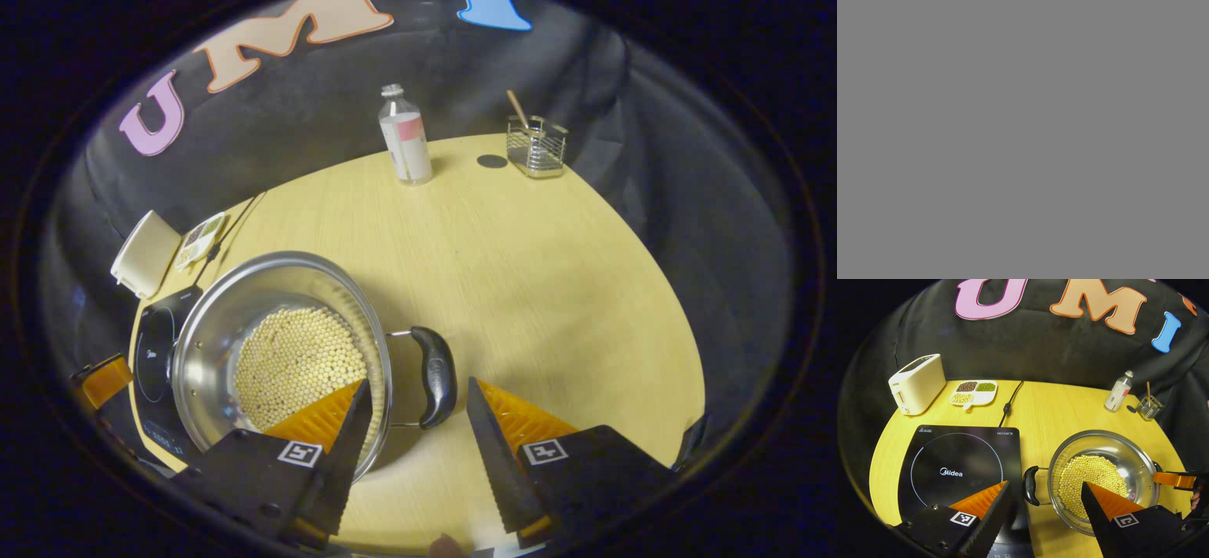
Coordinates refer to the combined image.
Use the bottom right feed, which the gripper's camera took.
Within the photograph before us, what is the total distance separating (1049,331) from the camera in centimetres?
39.0

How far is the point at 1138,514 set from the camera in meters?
0.05

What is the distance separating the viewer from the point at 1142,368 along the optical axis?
439 mm

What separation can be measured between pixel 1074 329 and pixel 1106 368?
232 mm

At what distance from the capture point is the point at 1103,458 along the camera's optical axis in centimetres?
27.7

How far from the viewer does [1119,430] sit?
0.38 meters

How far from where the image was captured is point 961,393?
457 millimetres

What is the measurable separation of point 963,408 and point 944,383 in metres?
0.22

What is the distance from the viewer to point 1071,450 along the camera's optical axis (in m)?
0.27

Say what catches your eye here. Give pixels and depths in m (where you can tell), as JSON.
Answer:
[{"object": "wooden table", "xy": [1039, 418], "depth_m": 0.402}, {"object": "steel pot", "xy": [1101, 440], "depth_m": 0.275}, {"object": "black induction cooktop", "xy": [959, 466], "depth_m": 0.220}, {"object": "white toaster", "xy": [917, 383]}]

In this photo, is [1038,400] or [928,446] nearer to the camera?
[928,446]

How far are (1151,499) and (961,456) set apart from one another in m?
0.40

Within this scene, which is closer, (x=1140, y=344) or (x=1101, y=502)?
(x=1101, y=502)

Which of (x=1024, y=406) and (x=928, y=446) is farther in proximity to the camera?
(x=1024, y=406)

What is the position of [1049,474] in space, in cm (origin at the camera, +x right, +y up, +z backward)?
(4.0, -10.0, -20.4)

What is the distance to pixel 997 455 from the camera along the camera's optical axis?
0.816ft

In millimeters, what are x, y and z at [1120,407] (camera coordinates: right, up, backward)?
(403, 60, -484)

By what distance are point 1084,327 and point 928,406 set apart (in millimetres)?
615
